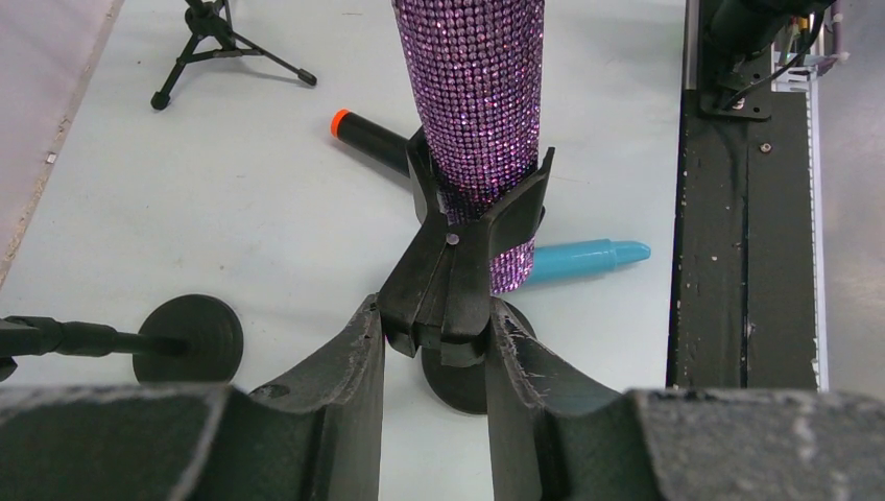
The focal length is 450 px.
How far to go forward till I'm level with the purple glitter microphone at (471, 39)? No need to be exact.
3 cm
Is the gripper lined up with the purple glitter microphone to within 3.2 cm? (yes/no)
no
